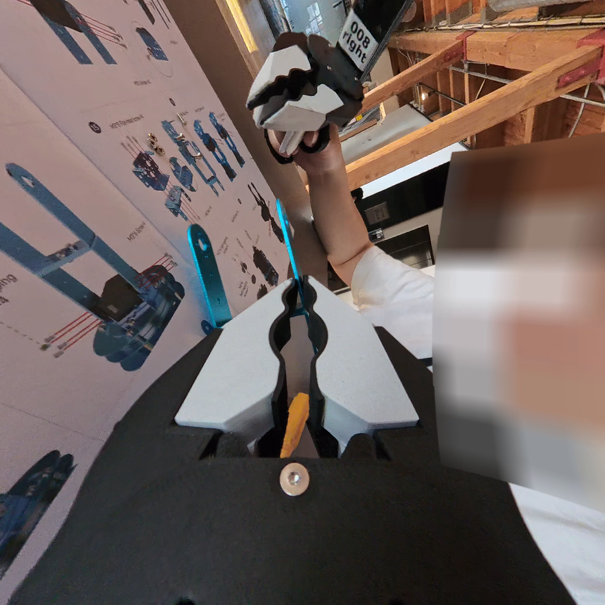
What's the camera depth reading for the point at column 598, row 14? [meters]
Answer:
1.782
What's the camera depth reading for the point at column 191, row 67? [meters]
Answer:
0.232
What's the camera depth reading for the point at column 130, row 202? [meters]
Answer:
0.132
What's the camera depth reading for the point at column 154, row 72? [meters]
Answer:
0.182
What's the camera depth reading for the point at column 271, row 169? [meters]
Answer:
0.359
